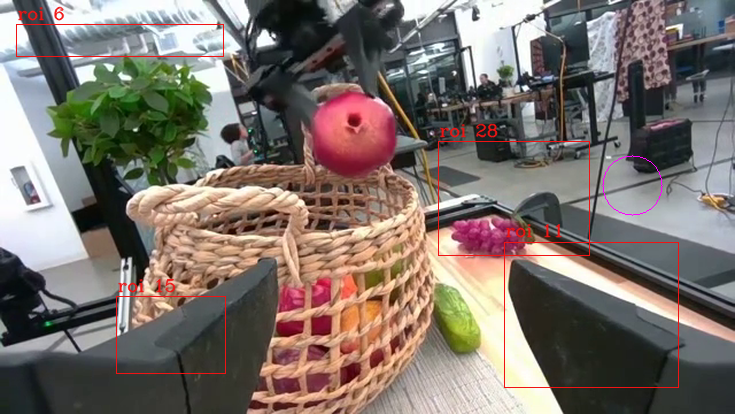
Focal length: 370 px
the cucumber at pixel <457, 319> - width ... 4 centimetres
